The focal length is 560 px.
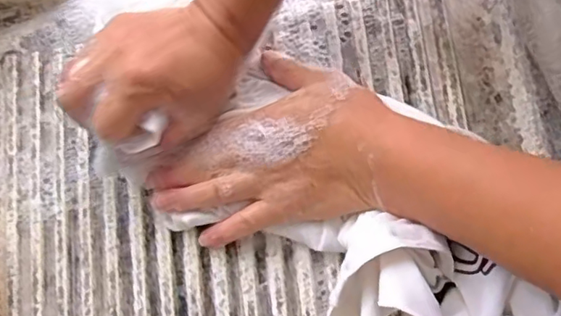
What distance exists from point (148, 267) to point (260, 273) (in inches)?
3.09

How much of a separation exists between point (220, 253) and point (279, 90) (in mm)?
117

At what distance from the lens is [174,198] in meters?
0.363

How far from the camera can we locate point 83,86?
332 millimetres

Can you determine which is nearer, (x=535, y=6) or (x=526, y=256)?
(x=526, y=256)

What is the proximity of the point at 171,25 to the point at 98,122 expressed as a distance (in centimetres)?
7.6

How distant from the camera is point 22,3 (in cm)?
43.7

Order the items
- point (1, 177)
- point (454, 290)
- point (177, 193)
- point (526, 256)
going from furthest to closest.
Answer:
point (1, 177) > point (177, 193) > point (454, 290) > point (526, 256)

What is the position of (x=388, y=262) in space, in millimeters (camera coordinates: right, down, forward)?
(58, 57, 299)

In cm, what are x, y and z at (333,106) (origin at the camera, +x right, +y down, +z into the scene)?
(3.2, -3.1, 33.7)

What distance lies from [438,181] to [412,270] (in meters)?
0.050

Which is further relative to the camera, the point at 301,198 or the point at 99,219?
the point at 99,219

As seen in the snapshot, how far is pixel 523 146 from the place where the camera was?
1.189 ft

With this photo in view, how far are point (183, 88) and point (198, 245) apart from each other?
0.360 feet

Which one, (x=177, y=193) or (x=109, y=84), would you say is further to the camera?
(x=177, y=193)

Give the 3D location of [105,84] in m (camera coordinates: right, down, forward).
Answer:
(-0.103, -0.043, 0.326)

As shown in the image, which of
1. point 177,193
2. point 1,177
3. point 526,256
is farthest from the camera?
point 1,177

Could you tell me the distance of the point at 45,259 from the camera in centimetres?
38.8

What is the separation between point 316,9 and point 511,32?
0.133 m

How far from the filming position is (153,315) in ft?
1.217

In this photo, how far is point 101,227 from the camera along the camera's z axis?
39.0 cm

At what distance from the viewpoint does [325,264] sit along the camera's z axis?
0.362 metres

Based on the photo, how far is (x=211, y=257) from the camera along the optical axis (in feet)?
1.223
